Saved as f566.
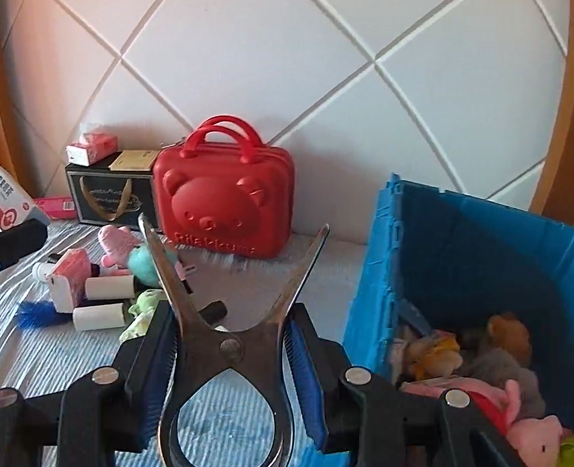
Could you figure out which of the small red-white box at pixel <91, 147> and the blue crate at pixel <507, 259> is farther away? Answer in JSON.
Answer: {"estimate": "small red-white box"}
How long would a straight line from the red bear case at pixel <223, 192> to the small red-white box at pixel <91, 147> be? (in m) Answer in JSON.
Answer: {"estimate_m": 0.375}
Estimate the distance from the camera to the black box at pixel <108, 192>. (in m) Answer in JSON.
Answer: {"estimate_m": 0.776}
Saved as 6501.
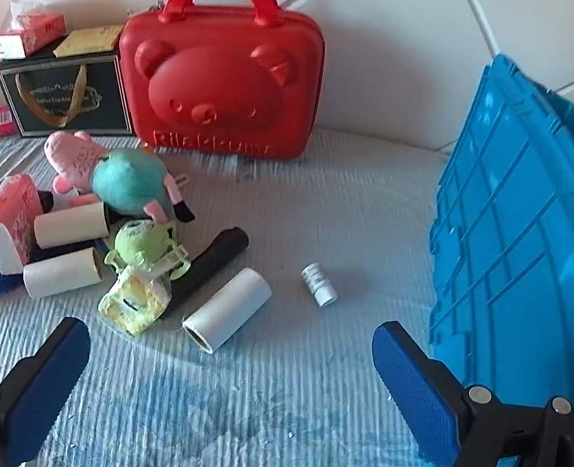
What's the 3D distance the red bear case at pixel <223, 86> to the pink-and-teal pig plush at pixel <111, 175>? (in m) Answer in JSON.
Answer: {"estimate_m": 0.190}
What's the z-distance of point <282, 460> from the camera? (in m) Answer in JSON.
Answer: {"estimate_m": 0.307}
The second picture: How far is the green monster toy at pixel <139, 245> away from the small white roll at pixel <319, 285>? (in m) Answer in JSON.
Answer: {"estimate_m": 0.218}
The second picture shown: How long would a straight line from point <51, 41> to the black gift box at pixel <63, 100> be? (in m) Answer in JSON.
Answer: {"estimate_m": 0.126}
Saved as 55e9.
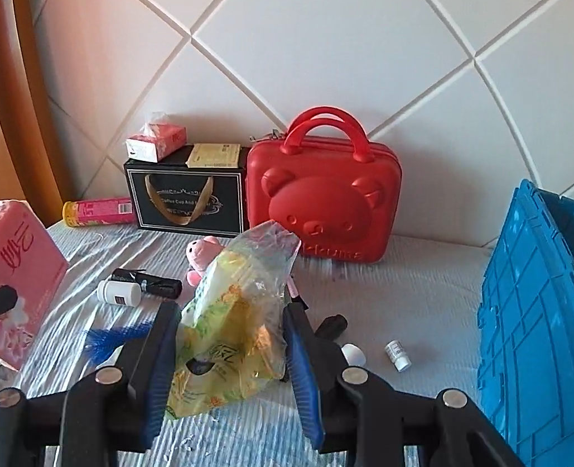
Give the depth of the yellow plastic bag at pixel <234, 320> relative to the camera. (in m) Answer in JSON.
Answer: {"estimate_m": 0.118}
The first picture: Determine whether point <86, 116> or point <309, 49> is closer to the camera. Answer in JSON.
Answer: {"estimate": "point <309, 49>"}
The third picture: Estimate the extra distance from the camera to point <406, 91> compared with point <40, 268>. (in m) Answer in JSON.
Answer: {"estimate_m": 0.414}
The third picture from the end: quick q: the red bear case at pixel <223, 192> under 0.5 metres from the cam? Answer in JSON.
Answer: {"estimate": false}
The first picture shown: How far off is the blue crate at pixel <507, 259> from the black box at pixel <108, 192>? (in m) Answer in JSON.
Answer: {"estimate_m": 0.882}
